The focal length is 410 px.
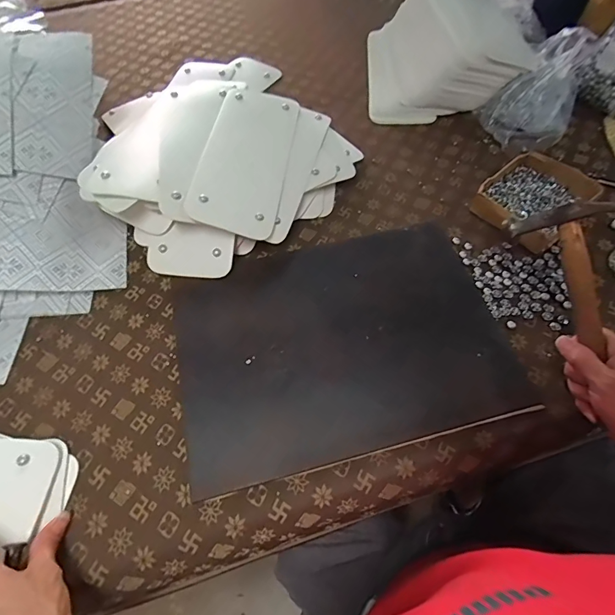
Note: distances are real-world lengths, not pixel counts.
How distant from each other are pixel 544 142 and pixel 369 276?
1.325 feet

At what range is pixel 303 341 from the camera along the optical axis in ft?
1.68

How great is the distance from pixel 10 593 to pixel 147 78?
0.85 meters

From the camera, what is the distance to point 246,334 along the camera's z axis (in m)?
0.52

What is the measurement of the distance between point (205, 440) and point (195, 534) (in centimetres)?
9.2

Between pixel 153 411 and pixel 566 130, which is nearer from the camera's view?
pixel 153 411

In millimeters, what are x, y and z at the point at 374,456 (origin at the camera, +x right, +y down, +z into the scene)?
(73, 163, 445)

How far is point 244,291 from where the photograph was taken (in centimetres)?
55.3

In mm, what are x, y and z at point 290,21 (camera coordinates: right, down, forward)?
(-35, -598, 850)

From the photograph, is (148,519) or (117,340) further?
(117,340)

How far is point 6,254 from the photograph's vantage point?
547 millimetres

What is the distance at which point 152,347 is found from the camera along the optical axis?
1.737ft

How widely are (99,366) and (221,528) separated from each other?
0.25 m

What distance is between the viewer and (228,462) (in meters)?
0.45

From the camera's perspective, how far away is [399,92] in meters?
0.73

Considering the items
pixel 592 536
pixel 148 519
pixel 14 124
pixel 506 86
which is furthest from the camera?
pixel 506 86

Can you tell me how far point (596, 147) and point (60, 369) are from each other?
0.87 m

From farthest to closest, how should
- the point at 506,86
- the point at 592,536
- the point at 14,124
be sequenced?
the point at 506,86
the point at 14,124
the point at 592,536

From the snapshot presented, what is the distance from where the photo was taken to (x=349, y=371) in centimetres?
49.1

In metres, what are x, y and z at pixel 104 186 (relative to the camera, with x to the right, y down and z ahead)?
(-0.272, -0.162, 0.550)

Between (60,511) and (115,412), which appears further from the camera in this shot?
(115,412)

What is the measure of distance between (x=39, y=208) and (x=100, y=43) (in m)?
0.53

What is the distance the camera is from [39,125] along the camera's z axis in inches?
23.46
